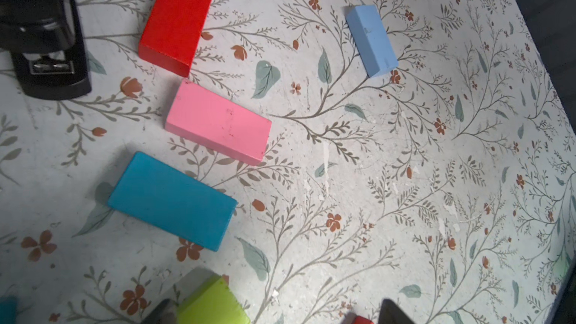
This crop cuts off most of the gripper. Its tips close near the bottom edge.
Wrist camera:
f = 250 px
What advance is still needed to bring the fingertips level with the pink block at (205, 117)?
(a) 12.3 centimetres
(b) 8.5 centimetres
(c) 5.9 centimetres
b

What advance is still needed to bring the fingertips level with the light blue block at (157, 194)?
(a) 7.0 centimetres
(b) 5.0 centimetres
b

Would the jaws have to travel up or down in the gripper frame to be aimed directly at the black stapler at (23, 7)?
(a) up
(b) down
a

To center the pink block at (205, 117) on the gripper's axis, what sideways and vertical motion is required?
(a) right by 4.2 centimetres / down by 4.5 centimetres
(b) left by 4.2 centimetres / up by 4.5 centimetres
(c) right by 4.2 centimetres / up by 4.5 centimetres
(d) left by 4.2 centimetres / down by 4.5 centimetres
b

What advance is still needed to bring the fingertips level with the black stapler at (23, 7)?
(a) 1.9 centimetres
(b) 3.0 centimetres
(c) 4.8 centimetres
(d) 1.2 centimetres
c

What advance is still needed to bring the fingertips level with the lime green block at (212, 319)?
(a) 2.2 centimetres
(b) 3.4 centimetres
a

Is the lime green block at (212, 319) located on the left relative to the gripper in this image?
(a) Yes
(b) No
a

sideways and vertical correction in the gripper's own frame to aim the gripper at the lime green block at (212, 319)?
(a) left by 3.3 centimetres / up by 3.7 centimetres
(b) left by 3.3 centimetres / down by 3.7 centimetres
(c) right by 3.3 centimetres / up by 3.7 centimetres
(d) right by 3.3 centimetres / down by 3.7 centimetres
b

